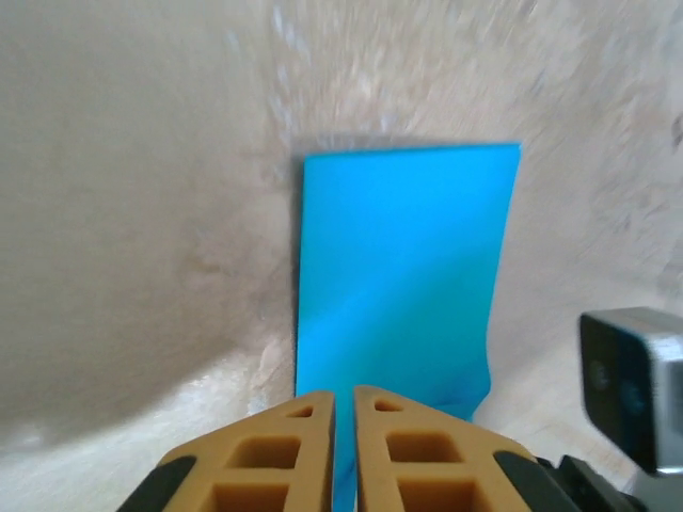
Quick check: how far is the teal-blue rectangle @ (400,277) from the point at (501,380)? Give it in millimetres. Roughly is fine.

109 mm

Quick check: how far is the point at (239,387) from the point at (634,354)? Give it in millimetres. Roughly is fine.

119 mm

Quick check: how far is the point at (585,143) from the point at (28,494)? Give it in millimetres. Roughly is fine.

225 mm

Quick check: how far is the point at (102,200) from the point at (555,63)? Give it in millimetres. Roughly is fine.

158 mm

What's farther from the viewpoint: the point at (634,354) or the point at (555,63)?

the point at (555,63)

How much farther off is the teal-blue rectangle @ (400,277) than the point at (102,200)? Give it in millimetres. Roughly is fine.

57 mm

